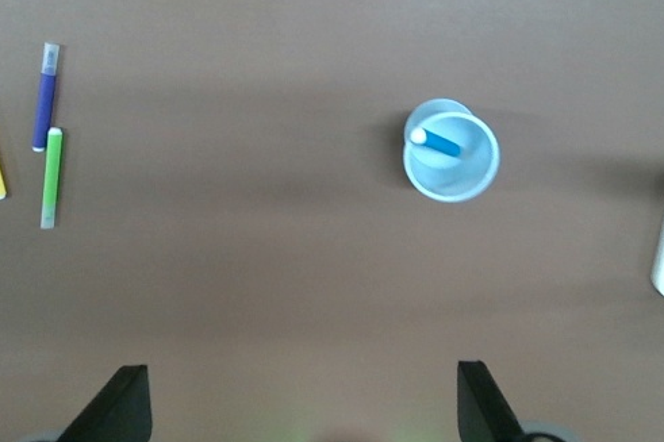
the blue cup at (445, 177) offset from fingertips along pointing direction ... 41.0 cm
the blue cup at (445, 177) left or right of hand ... Right
